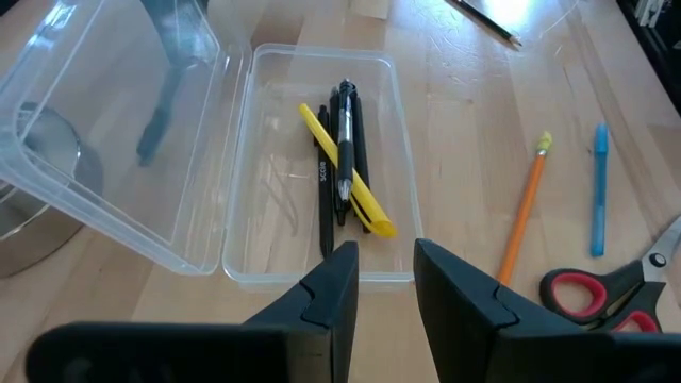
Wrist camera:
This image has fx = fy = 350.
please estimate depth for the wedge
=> I don't see any wedge in this image.
